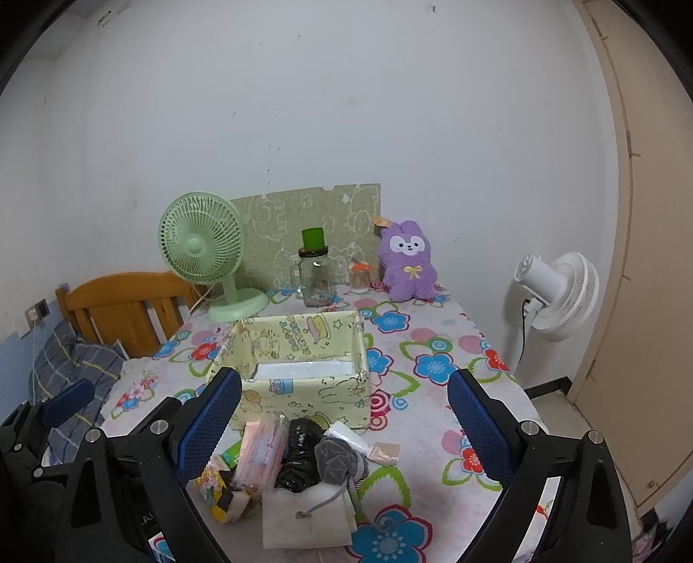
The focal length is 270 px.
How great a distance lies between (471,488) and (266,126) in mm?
843

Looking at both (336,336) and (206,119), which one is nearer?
(336,336)

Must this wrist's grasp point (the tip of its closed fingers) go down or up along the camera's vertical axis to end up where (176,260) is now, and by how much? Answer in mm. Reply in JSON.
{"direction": "up", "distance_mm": 117}

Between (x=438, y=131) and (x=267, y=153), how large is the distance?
1.548 ft

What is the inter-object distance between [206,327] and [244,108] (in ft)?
1.961

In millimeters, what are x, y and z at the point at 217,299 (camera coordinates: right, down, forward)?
(-359, 8, 698)

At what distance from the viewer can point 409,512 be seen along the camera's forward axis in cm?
20.0

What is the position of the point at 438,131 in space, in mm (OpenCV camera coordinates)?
(259, -458, 602)

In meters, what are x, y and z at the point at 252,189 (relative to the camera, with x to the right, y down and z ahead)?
(-0.253, -0.296, 0.665)

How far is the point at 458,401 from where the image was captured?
10.0 cm

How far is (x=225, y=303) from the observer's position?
26.22 inches

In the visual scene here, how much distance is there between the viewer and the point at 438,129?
0.600 m

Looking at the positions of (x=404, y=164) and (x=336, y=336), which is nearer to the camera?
(x=336, y=336)

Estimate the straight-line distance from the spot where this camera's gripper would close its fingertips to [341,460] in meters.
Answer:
0.158

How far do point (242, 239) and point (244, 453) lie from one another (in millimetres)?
422

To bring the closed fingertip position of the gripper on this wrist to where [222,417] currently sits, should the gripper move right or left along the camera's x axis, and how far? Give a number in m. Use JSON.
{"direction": "left", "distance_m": 0.048}

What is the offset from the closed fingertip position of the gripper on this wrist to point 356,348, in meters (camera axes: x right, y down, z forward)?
(0.015, 0.035, 0.232)

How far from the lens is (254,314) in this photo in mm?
642

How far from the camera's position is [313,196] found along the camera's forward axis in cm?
68.0

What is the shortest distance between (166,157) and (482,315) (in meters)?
1.151

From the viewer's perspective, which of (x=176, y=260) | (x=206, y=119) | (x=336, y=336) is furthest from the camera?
(x=206, y=119)

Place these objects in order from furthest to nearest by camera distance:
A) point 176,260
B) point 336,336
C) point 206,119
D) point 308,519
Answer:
point 206,119 > point 176,260 > point 336,336 > point 308,519

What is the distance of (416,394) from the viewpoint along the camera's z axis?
0.361 meters

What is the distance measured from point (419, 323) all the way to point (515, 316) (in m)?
0.564

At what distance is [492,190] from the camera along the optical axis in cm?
66.8

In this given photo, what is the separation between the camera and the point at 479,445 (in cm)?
7.7

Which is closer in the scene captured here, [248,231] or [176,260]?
[176,260]
